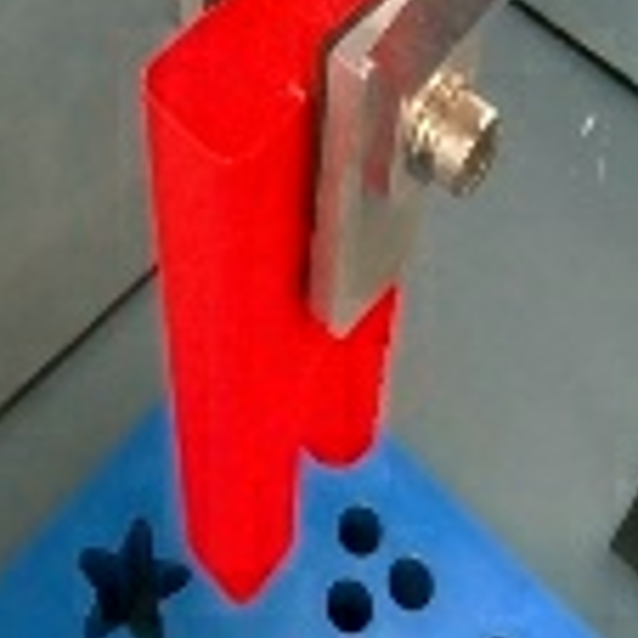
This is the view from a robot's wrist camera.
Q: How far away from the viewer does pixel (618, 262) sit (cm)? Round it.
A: Approximately 53 cm.
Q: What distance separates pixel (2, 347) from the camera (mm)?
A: Approximately 430 mm.
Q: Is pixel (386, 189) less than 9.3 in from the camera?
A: Yep.
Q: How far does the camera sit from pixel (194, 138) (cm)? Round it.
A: Approximately 12 cm.
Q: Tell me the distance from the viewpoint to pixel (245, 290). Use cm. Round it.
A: Approximately 13 cm.
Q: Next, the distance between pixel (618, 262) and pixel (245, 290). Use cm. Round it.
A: Approximately 44 cm.
